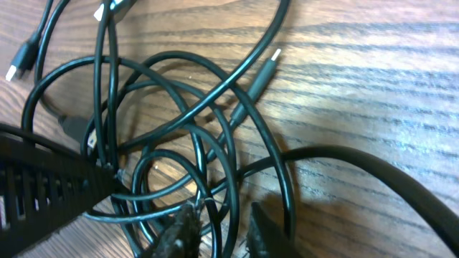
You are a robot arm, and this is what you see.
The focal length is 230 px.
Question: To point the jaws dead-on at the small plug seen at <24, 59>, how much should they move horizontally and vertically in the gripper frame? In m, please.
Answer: The gripper should go 0.188 metres to the left and 0.040 metres up.

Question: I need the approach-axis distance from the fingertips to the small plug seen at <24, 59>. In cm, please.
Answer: 14.6 centimetres forward.

